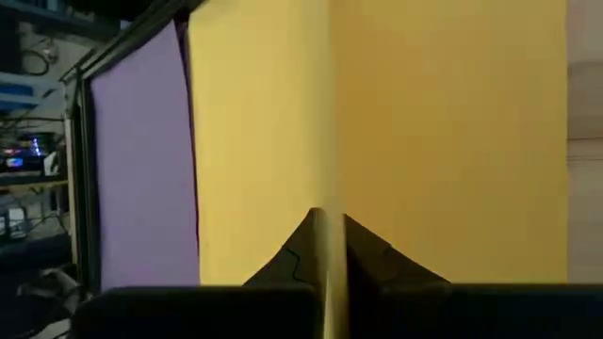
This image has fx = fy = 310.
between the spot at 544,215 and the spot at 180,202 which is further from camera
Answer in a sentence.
The spot at 180,202 sits farther back.
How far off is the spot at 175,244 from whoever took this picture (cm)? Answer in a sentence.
It's about 28.3 cm away.
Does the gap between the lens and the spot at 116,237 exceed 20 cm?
Yep.
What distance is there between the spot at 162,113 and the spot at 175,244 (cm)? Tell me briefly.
~12.3 cm
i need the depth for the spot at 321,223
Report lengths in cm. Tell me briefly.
Close to 9.0 cm.
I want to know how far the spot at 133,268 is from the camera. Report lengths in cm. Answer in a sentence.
Its depth is about 35.1 cm.
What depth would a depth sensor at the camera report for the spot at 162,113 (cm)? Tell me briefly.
Estimated at 28.8 cm.
